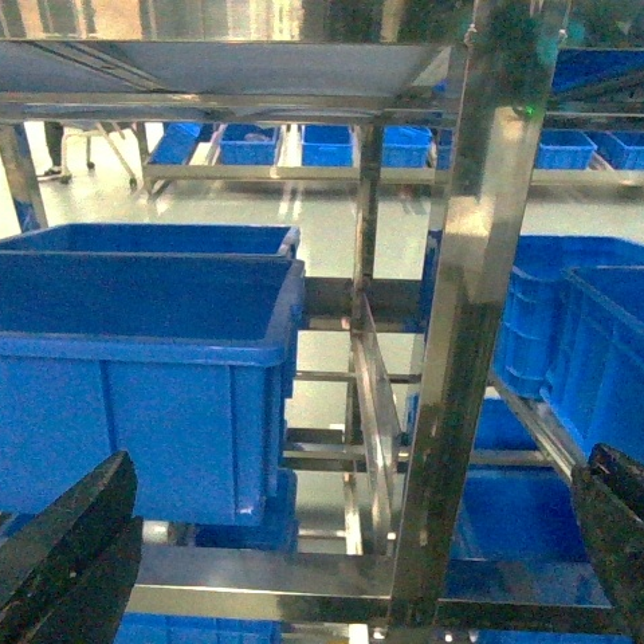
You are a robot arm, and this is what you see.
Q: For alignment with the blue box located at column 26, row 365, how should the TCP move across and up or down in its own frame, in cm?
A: 22.9 centimeters to the left; 16.3 centimeters down.
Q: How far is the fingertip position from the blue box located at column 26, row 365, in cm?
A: About 39.3 centimeters.
